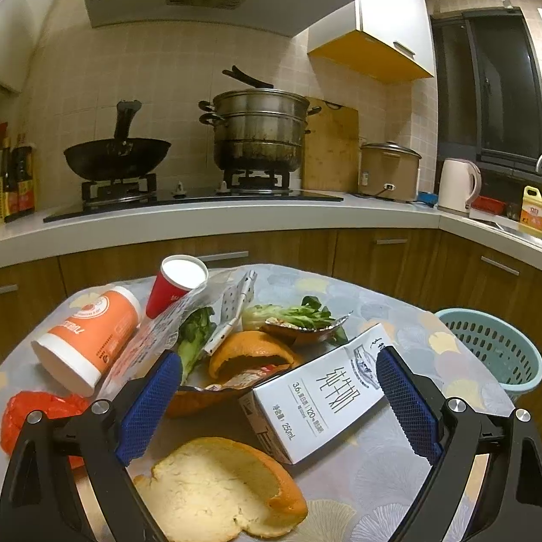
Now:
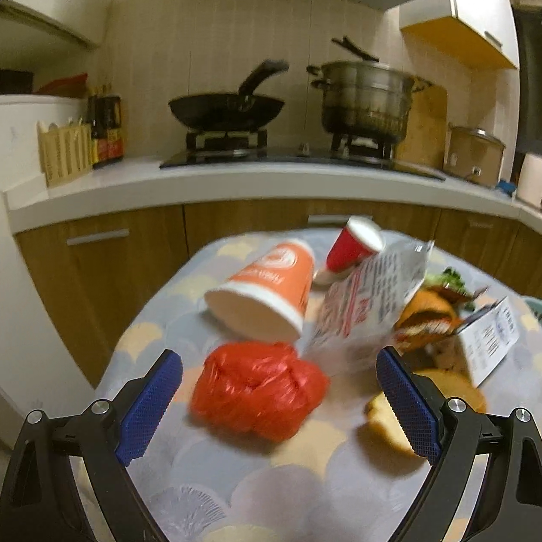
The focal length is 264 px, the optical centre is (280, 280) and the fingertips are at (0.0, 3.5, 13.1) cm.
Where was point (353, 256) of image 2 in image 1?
[166, 298]
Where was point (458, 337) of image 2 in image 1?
[254, 395]
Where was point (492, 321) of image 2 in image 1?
[345, 360]
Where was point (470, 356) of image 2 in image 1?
[279, 421]
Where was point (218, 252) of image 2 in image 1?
[71, 304]
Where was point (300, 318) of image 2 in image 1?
[94, 369]
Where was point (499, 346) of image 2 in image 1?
[362, 392]
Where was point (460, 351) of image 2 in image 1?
[258, 412]
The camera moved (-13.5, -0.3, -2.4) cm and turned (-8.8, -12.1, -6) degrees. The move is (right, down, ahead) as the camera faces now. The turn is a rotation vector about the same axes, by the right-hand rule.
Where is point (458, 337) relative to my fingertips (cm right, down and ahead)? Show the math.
Match in image 1: (254, 395)
Lens distortion: too large to triangulate
Depth ≈ 17.6 cm
Right of the camera ≈ 14.6 cm
Down from the camera ≈ 4.7 cm
Offset = (right, down, depth) − fingertips = (14.6, 4.7, 17.6) − (0.0, 3.5, 13.1) = (14.6, 1.2, 4.5) cm
Between the fingers? no
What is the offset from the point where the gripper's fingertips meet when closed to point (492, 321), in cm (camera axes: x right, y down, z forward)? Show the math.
Match in image 1: (345, 360)
Lens distortion: too large to triangulate
Depth ≈ 20.1 cm
Right of the camera ≈ 21.5 cm
Down from the camera ≈ 4.1 cm
Offset = (right, down, depth) − fingertips = (21.5, 4.1, 20.1) − (0.0, 3.5, 13.1) = (21.5, 0.6, 7.0) cm
Between the fingers? no
